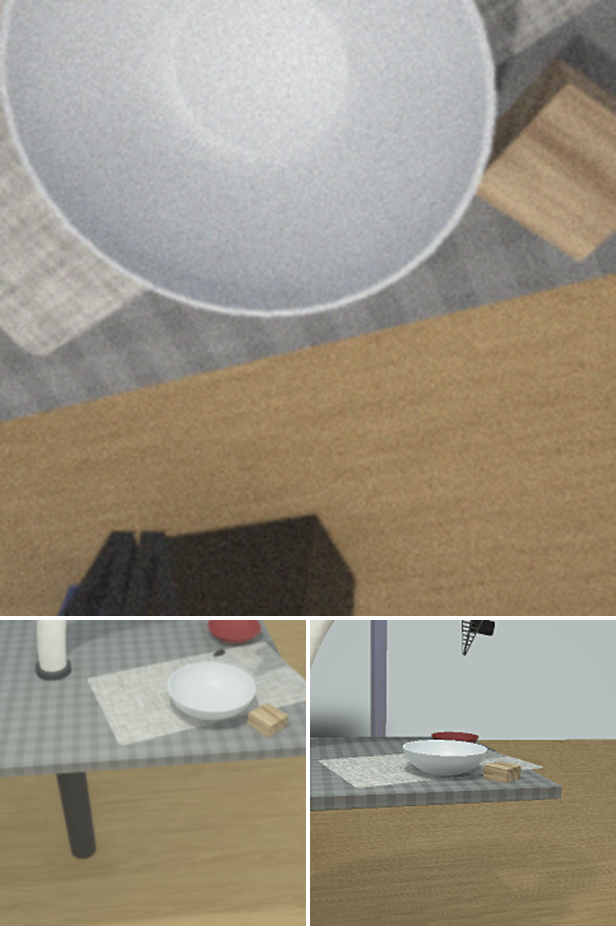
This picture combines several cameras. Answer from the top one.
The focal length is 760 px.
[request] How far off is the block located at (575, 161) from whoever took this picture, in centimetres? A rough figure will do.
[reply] approximately 32 centimetres
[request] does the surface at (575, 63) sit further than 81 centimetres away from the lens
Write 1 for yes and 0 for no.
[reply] 0
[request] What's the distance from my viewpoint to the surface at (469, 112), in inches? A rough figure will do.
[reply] approximately 12 inches
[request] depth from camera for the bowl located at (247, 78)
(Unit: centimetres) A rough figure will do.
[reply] approximately 34 centimetres
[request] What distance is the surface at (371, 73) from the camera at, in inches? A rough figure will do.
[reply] approximately 13 inches
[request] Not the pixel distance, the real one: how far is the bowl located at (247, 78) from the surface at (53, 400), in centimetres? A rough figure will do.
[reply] approximately 27 centimetres
